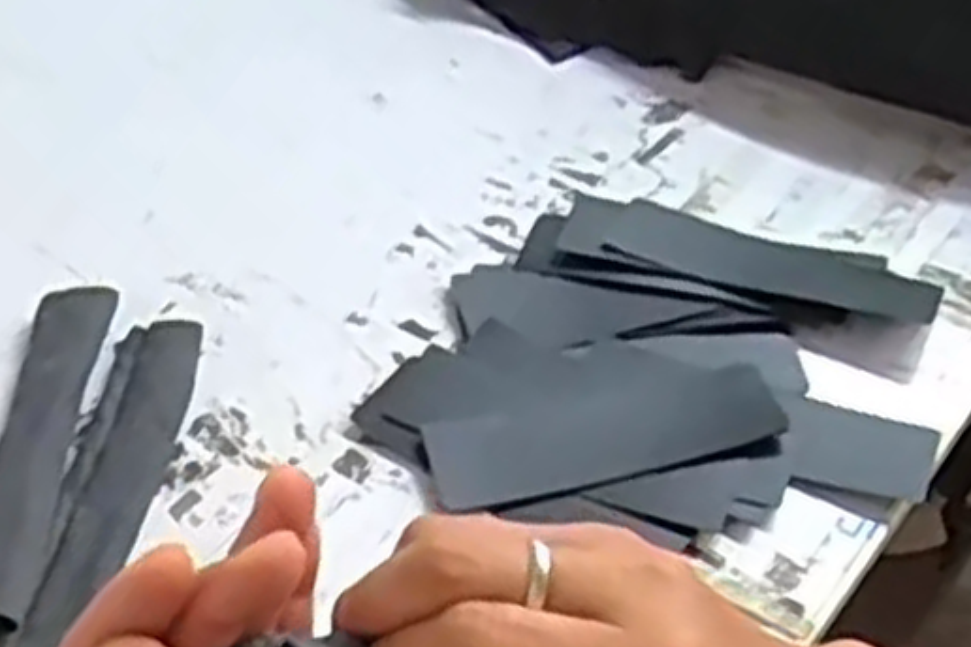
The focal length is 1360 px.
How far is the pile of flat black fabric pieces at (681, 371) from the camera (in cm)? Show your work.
Opposite edges: (358, 404), (929, 479)
Actual span: about 25.3 cm
Span in pixels = sqrt((929 - 358)^2 + (479 - 404)^2) = 576 px
Depth = focal length * actual span / span in pixels = 1360 * 25.3 / 576 = 59.7 cm
